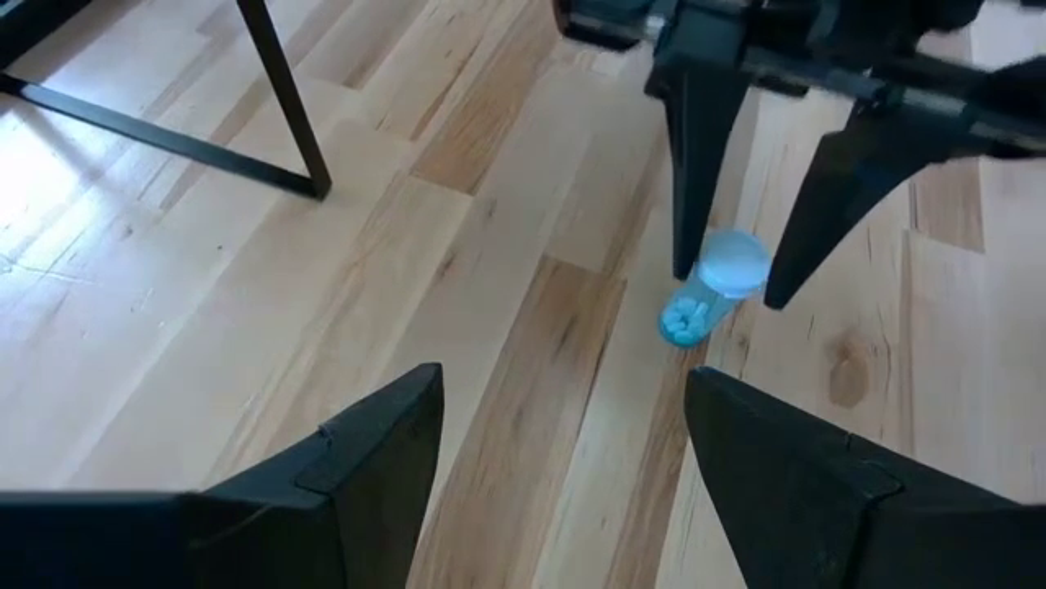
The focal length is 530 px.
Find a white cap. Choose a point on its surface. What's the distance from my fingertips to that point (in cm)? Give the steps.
Where the fingertips would meet: at (575, 391), depth ≈ 11.0 cm
White cap: at (736, 256), depth ≈ 19.2 cm
Ahead = object depth - fingertip depth = 19.2 - 11.0 = 8.2 cm
Right of the fingertips ≈ 6.6 cm
Down from the fingertips ≈ -3.5 cm
Total distance = √(ahead² + right² + down²) = √(8.2² + 6.6² + (-3.5)²) = 11.1 cm
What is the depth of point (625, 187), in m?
0.280
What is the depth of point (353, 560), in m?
0.062
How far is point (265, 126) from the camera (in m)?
0.282
